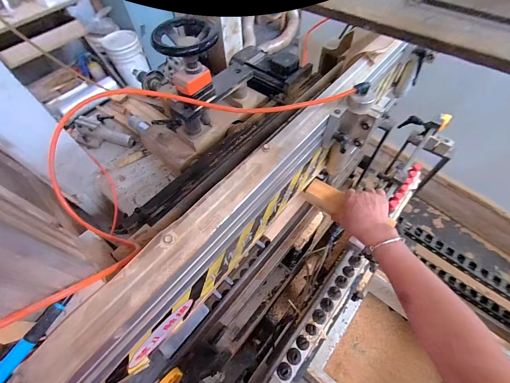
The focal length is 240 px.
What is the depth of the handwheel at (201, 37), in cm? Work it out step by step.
Edge pixels: (150, 36), (219, 36)
True size ≈ 12.5 cm
Size in pixels = 219 - 150 = 69 px
Distance = focal length · true size / size in pixels = 240 · 12.5 / 69 = 43.5 cm
